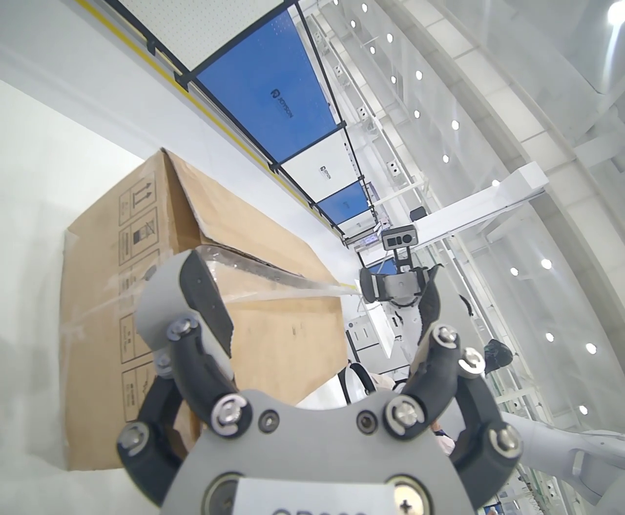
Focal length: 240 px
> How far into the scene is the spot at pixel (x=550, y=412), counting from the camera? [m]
4.724 metres.
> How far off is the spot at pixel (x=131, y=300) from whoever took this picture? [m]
0.167 metres.
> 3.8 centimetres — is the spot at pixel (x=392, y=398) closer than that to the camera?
No.
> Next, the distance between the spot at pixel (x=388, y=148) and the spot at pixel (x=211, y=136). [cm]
567.7 centimetres.
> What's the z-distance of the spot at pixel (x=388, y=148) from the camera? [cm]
642.4 centimetres.
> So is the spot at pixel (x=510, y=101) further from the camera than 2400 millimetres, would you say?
Yes.
